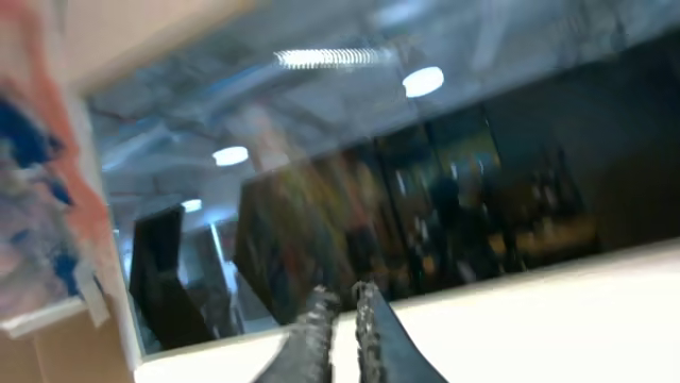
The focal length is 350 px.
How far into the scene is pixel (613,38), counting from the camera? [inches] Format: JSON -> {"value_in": 72.6}
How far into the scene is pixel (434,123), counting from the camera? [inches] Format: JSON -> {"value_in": 88.5}
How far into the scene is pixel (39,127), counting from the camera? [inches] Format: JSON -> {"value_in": 41.9}
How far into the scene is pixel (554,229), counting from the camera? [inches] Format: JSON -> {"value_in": 80.1}
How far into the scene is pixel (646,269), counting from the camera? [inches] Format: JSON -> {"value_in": 27.2}
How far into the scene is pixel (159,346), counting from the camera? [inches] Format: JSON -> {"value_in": 42.6}
